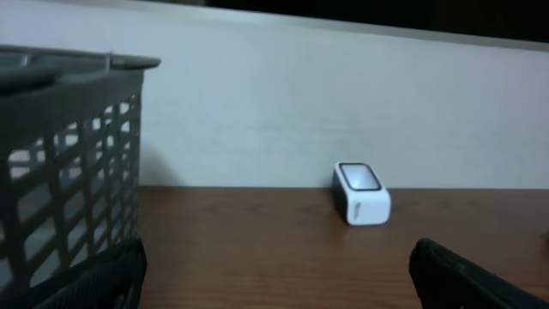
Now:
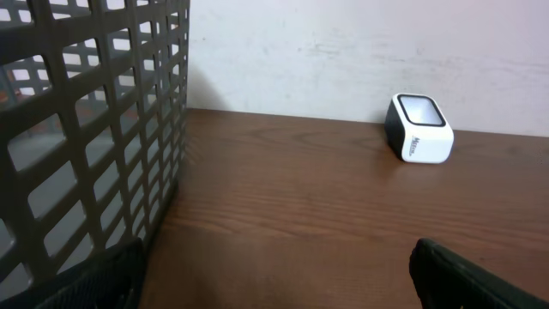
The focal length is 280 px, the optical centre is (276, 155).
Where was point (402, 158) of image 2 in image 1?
[348, 222]
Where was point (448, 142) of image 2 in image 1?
[385, 204]
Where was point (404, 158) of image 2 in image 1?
[350, 222]
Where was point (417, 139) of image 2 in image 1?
[359, 204]
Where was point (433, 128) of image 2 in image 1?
[371, 192]
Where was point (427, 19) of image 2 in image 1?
[355, 99]
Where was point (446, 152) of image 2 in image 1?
[385, 213]
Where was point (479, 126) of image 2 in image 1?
[414, 183]
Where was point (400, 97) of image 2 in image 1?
[341, 165]
